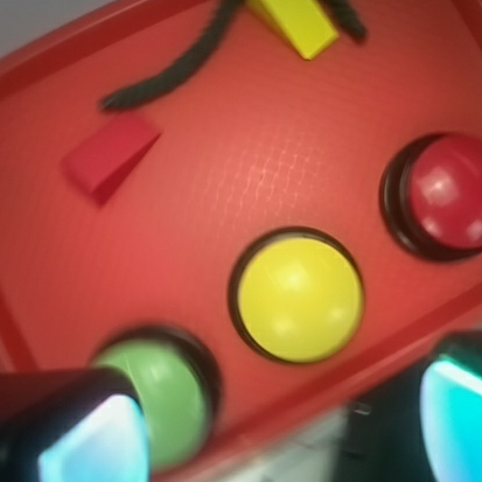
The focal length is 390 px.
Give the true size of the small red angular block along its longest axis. 6.2 cm
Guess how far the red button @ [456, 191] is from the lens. 23.4 cm
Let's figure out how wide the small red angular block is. 3.3 cm
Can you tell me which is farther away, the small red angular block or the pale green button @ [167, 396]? the small red angular block
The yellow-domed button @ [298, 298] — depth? 22.1 cm
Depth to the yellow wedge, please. 25.3 cm
